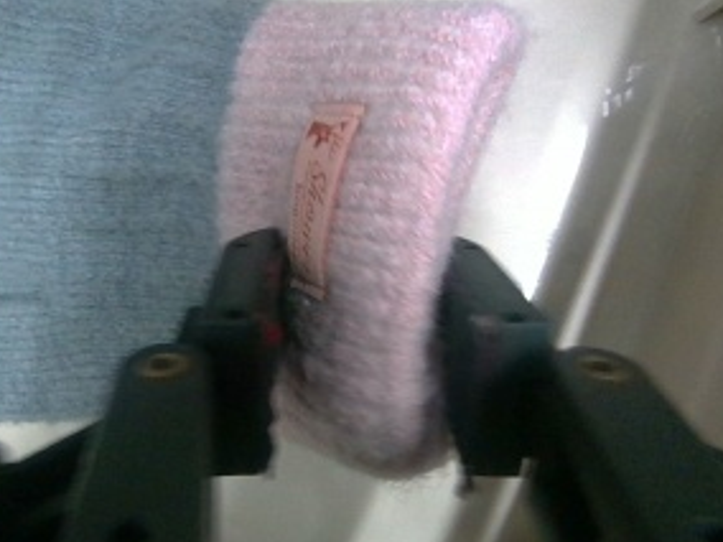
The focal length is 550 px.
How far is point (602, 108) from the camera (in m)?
0.127
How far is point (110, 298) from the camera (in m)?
0.115
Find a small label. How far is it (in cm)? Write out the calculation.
Position in the image: (332, 125)
Edge pixels: (298, 287), (335, 105)
Span in the image = sqrt((335 - 298)^2 + (287 - 105)^2) = 186 px
Real span: about 2.9 cm
Depth = focal length * real span / span in the image = 550 * 2.9 / 186 = 8.6 cm
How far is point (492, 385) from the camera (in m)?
0.071
